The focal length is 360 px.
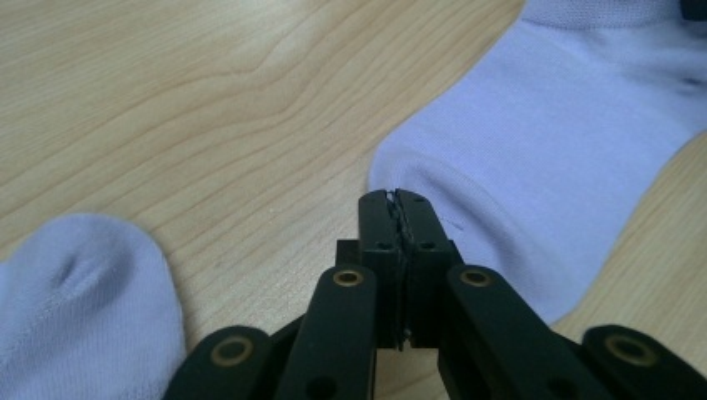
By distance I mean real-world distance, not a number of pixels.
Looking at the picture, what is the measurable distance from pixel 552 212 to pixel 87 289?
0.485ft

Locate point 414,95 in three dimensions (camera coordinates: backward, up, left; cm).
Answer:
(-14.8, 4.3, -2.5)

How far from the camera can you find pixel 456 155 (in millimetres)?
121

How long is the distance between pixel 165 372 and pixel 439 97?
132mm

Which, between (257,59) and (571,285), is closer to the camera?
(571,285)

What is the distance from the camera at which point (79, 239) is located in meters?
0.101

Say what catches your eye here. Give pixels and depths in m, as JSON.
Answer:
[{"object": "fabric", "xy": [532, 142], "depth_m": 0.139}]

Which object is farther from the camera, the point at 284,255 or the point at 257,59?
the point at 257,59

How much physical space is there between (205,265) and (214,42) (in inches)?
3.82

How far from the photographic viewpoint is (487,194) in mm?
109

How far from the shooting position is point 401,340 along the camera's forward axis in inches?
3.16

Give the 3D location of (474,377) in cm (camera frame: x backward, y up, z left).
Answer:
(-6.4, -3.2, -2.2)

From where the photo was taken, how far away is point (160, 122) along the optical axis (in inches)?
5.30

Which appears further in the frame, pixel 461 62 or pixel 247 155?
pixel 461 62

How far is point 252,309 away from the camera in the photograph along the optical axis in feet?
0.358

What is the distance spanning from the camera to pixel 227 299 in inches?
4.33

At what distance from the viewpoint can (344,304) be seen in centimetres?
6.4

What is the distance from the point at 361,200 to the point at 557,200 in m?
0.079
